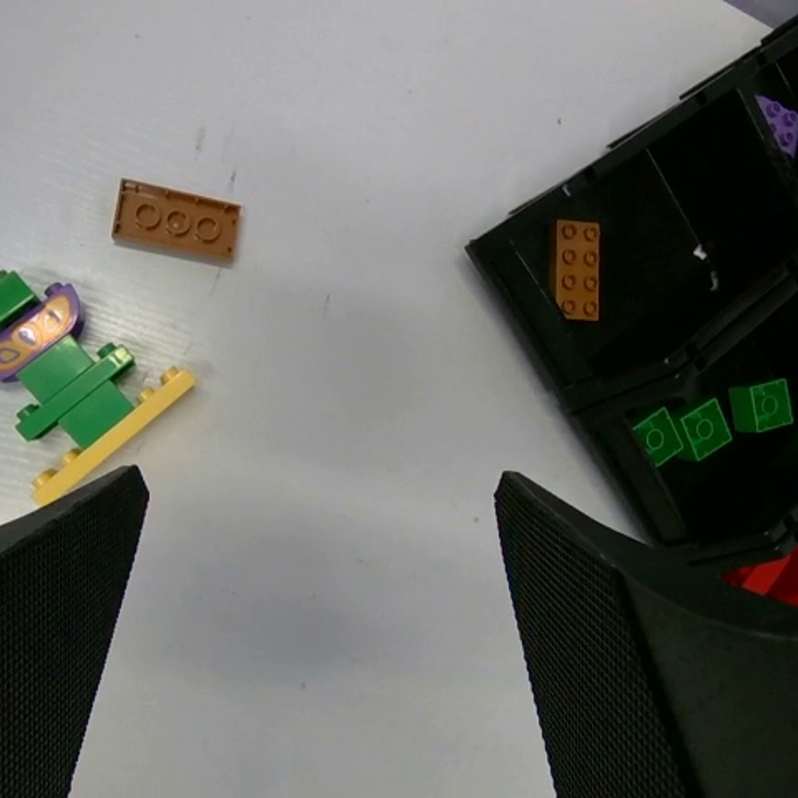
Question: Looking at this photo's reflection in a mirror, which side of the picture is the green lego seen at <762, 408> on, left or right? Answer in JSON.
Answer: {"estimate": "left"}

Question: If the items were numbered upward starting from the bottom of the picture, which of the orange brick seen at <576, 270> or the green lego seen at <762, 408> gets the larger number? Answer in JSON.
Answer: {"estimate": "the orange brick"}

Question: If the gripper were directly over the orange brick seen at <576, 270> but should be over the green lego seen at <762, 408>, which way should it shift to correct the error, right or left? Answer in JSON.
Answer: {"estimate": "right"}

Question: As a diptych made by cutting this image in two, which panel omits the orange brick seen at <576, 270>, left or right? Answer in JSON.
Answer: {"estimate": "left"}

